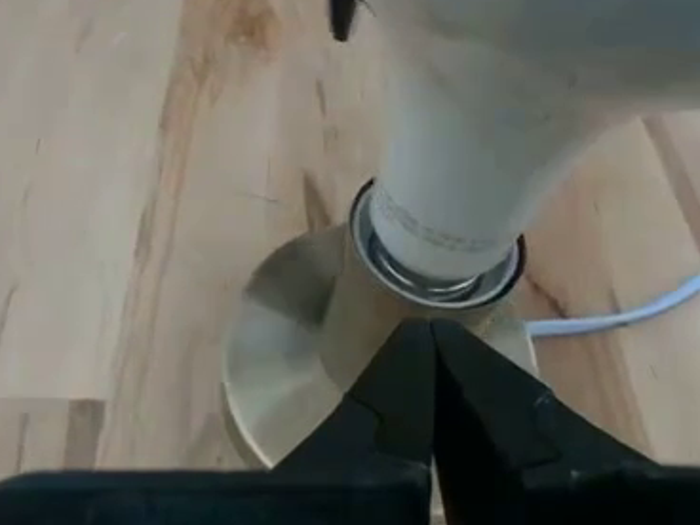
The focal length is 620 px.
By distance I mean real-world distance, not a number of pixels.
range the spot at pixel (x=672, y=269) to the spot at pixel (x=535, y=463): 21.6cm.
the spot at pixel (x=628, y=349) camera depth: 21.9cm.
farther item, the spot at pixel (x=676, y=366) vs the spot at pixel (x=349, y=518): The spot at pixel (x=676, y=366).
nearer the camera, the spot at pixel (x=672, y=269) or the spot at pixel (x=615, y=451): The spot at pixel (x=615, y=451).
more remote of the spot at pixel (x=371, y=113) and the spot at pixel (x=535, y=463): The spot at pixel (x=371, y=113).
